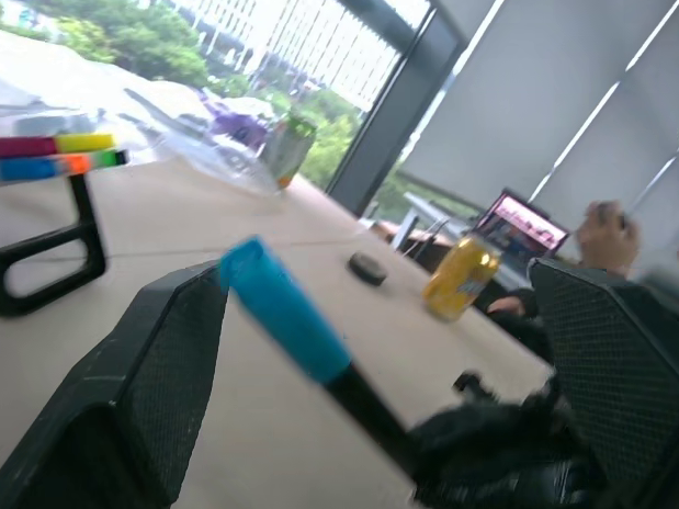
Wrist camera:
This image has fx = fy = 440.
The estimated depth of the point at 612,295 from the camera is 3 in.
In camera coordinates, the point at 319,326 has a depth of 4 in.
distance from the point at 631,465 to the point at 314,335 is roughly 3 in
